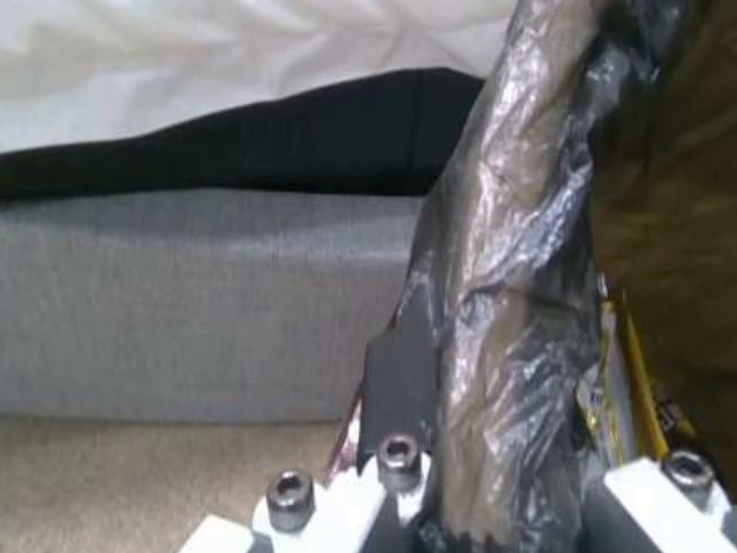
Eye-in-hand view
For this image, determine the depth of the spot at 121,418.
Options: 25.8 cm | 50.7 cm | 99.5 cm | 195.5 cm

50.7 cm

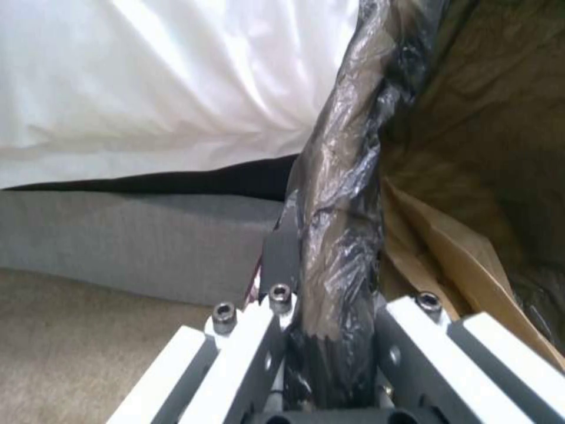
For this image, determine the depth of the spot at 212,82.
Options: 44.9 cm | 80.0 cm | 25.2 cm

25.2 cm

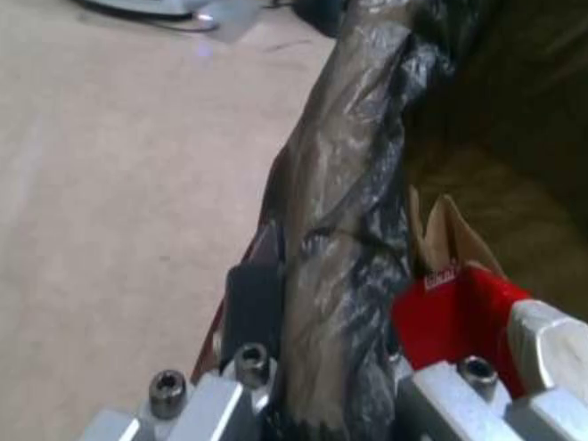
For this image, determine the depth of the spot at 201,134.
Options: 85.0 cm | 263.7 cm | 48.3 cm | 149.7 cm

85.0 cm

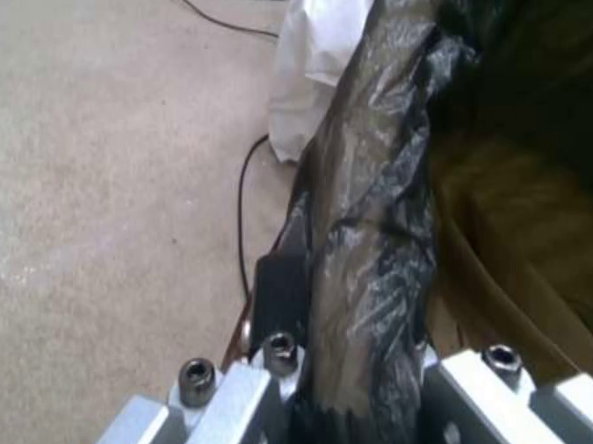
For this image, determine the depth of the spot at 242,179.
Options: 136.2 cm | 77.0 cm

77.0 cm

